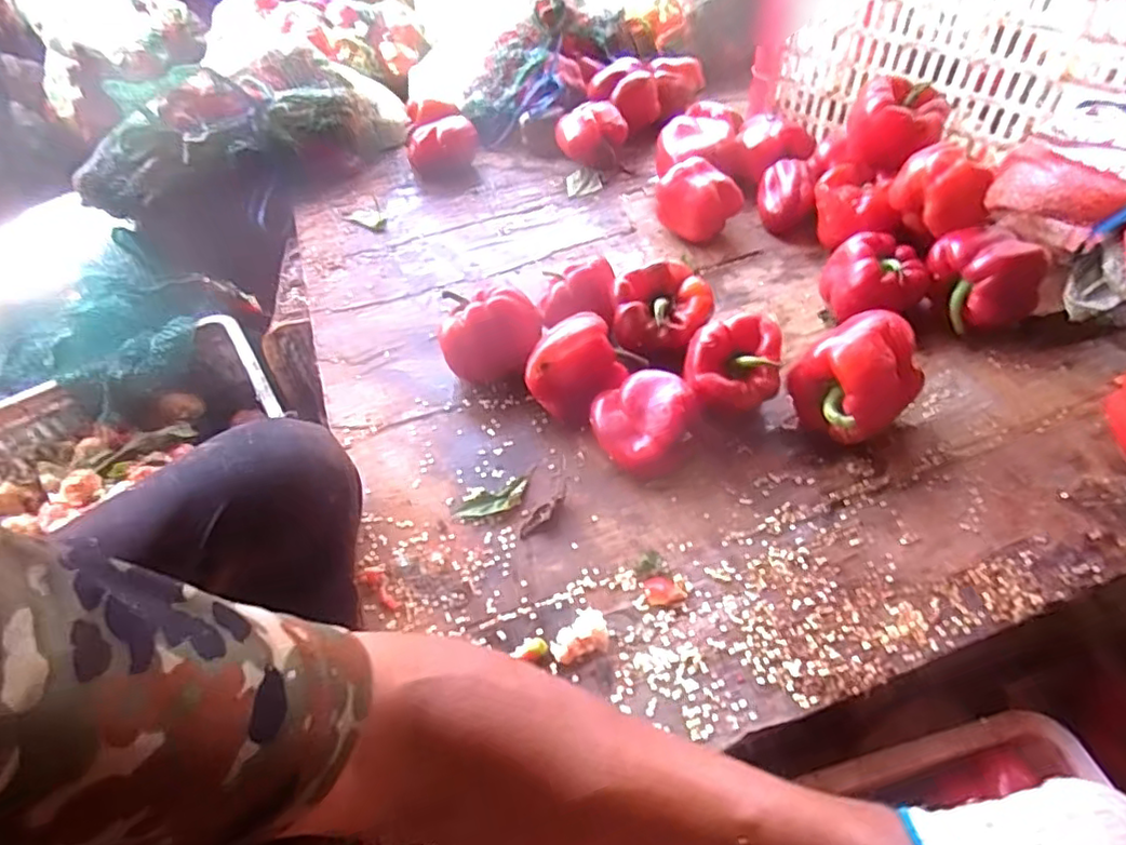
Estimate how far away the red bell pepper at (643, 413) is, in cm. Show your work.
Edges: (600, 447), (691, 390)
Actual size ≈ 9.6 cm
Size in pixels = √((691 - 600)² + (447 - 390)²) = 107 px
Focal length ≈ 660 px
Distance from the camera = focal length · actual size / size in pixels = 660 · 9.6 / 107 = 59.2 cm
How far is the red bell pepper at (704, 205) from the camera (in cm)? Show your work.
Edges: (659, 176), (720, 232)
Actual size ≈ 10.1 cm
Size in pixels = √((720 - 659)² + (232 - 176)²) = 83 px
Distance from the camera = focal length · actual size / size in pixels = 660 · 10.1 / 83 = 80.3 cm
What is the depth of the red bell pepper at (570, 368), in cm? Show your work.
Edges: (607, 324), (537, 402)
Actual size ≈ 10.0 cm
Size in pixels = √((607 - 537)² + (402 - 324)²) = 105 px
Distance from the camera = focal length · actual size / size in pixels = 660 · 10.0 / 105 = 62.9 cm
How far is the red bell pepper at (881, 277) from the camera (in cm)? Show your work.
Edges: (819, 278), (930, 277)
Actual size ≈ 11.6 cm
Size in pixels = √((930 - 819)² + (278 - 277)²) = 111 px
Distance from the camera = focal length · actual size / size in pixels = 660 · 11.6 / 111 = 69.0 cm
